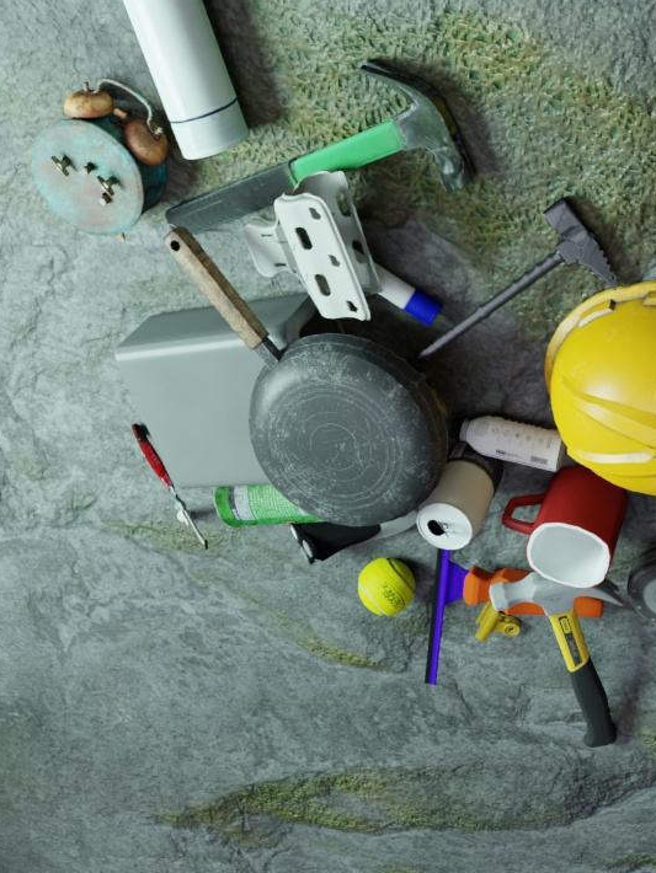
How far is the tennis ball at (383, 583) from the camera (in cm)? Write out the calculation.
Edge pixels: (386, 557), (386, 616)
Real span across the view ≈ 6.7 cm
Apparent span = 616 - 557 = 59 px
Focal length ≈ 1130 px
Distance from the camera = focal length × real span / apparent span = 1130 × 6.7 / 59 = 128.3 cm
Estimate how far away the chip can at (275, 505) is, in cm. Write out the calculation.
Edge pixels: (224, 523), (320, 519)
Real span across the view ≈ 10.6 cm
Apparent span = √((320 - 224)² + (523 - 519)²) = 96 px
Distance from the camera = focal length × real span / apparent span = 1130 × 10.6 / 96 = 124.8 cm
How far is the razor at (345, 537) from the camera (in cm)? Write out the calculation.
Edge pixels: (291, 533), (416, 520)
Real span across the view ≈ 14.2 cm
Apparent span = √((416 - 291)² + (533 - 520)²) = 126 px
Distance from the camera = focal length × real span / apparent span = 1130 × 14.2 / 126 = 127.3 cm
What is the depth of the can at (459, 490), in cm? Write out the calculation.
Edge pixels: (487, 457), (434, 547)
Real span across the view ≈ 10.6 cm
Apparent span = √((487 - 434)² + (547 - 457)²) = 104 px
Distance from the camera = focal length × real span / apparent span = 1130 × 10.6 / 104 = 115.2 cm
